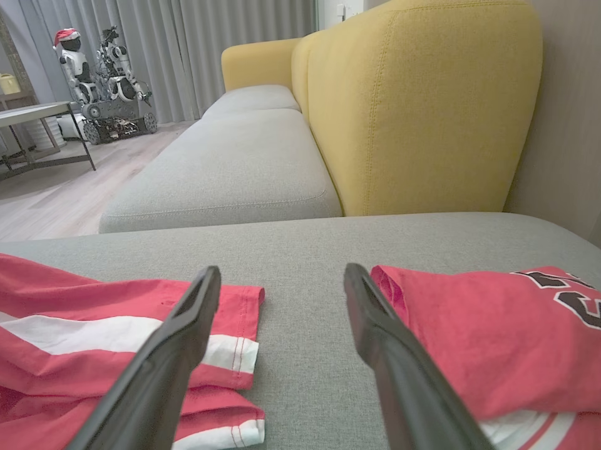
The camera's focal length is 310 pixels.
* **point column 67, row 180 depth:** 2.03 m
* **excess range of point column 173, row 121 relative to point column 533, row 128:** 3.05 m
* **shallower of point column 138, row 74 and point column 531, row 307:** Point column 531, row 307
* **dist point column 533, row 128 to point column 153, row 47:** 3.77 m
* **distance between point column 270, row 125 and point column 138, row 74:** 3.04 m
* **spatial distance point column 173, row 121 to point column 531, row 307:** 4.00 m
* **point column 270, row 125 camera depth:** 1.20 m
